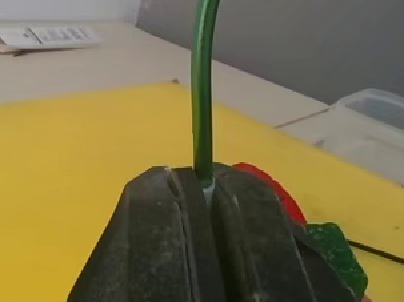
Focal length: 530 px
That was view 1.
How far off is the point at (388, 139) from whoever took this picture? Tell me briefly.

Close to 56.7 cm.

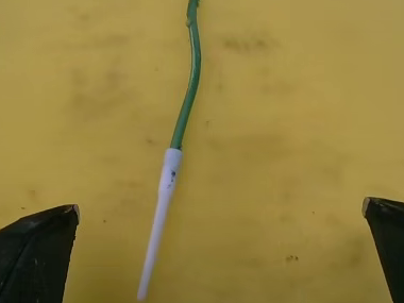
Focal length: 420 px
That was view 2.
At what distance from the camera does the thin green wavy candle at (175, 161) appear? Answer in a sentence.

It's about 12.6 cm away.

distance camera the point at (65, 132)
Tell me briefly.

About 13.3 cm.

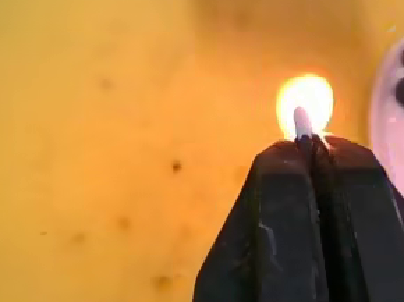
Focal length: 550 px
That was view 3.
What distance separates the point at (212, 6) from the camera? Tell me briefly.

20.1 cm from the camera.

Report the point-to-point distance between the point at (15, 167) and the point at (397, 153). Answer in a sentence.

It comes to 12.6 cm.

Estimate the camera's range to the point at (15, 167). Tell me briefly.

Estimated at 17.1 cm.

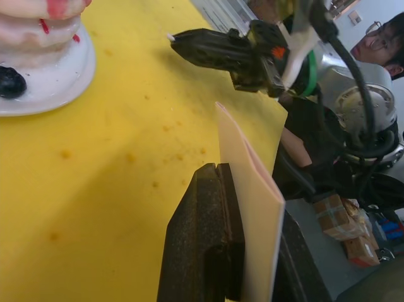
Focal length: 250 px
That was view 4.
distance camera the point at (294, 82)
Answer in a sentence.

The depth is 24.5 cm.

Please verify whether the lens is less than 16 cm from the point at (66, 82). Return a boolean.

True

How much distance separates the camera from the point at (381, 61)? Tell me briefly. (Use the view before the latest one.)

Close to 21.8 cm.

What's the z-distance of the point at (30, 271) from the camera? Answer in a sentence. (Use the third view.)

It's about 16.5 cm away.

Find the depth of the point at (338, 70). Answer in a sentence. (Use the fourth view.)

The camera is 25.6 cm from the point at (338, 70).

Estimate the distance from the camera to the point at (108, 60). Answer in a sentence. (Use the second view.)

It's 14.4 cm away.

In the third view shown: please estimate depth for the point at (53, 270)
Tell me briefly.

Maybe 16.6 cm.

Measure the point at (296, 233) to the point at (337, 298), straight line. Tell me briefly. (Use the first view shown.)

About 1.1 cm apart.

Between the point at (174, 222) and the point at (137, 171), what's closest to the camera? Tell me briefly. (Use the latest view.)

The point at (174, 222), I think.

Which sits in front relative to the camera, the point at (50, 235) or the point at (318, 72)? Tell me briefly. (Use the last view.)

the point at (50, 235)

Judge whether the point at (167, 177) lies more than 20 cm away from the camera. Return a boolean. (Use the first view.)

False

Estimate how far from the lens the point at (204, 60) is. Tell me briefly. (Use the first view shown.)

Roughly 8.6 cm from the viewpoint.

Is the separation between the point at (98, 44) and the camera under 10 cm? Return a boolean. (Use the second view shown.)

False

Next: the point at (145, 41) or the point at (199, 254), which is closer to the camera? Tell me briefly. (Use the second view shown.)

The point at (199, 254), I think.

